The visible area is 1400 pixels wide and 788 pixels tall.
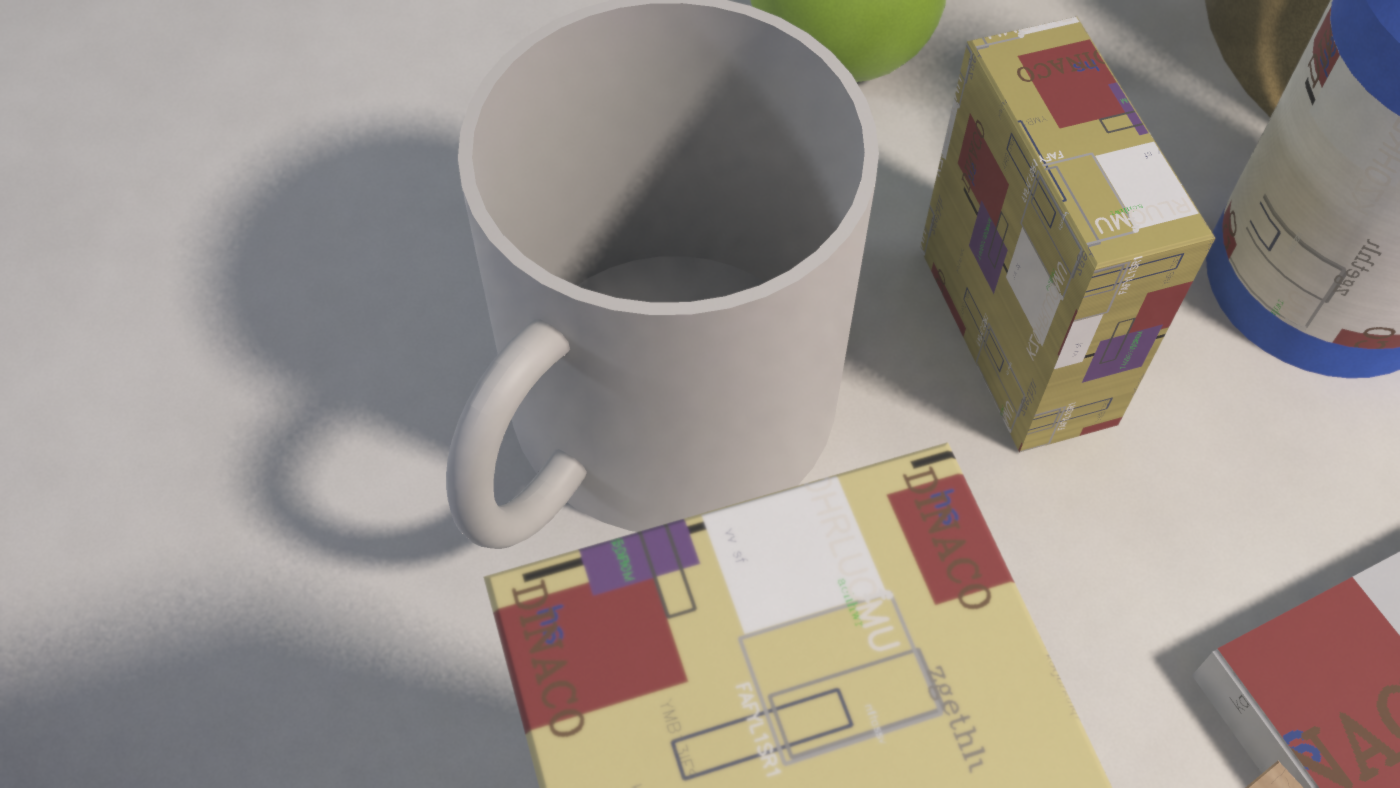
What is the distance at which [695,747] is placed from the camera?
0.539 ft

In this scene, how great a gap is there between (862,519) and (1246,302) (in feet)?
0.822

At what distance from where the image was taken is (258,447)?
377 mm

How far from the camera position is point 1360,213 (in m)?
0.340

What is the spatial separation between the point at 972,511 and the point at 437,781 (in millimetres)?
194

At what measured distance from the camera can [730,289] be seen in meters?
0.400

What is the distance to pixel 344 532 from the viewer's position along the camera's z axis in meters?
0.364

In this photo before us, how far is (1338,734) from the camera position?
1.051 feet

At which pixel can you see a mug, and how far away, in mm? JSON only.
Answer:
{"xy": [658, 211], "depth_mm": 388}

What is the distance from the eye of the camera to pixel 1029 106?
0.329 meters

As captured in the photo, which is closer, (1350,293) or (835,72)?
(835,72)

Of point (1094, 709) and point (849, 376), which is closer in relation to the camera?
point (1094, 709)

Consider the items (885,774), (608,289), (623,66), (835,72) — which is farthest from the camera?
(608,289)

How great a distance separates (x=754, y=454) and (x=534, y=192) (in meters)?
0.086

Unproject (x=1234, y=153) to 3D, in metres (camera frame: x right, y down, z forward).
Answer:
(0.163, -0.074, 0.432)

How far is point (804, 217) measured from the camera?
363mm

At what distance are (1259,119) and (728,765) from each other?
34.9 cm

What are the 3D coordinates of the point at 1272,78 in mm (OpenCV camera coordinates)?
(175, -96, 431)
